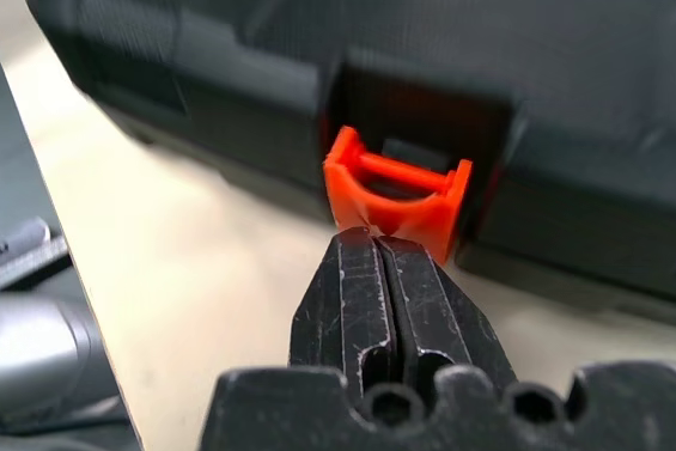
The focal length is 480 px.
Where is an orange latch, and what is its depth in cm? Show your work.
Location: (422, 219)
Opposite edges: (324, 175), (458, 212)
Apparent size = √((458 − 324)² + (212 − 175)²) = 139 px
True size ≈ 2.7 cm
Depth = focal length × true size / apparent size = 480 × 2.7 / 139 = 9.3 cm
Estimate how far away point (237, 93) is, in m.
0.103
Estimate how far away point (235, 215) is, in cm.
15.2
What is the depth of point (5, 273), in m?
0.928
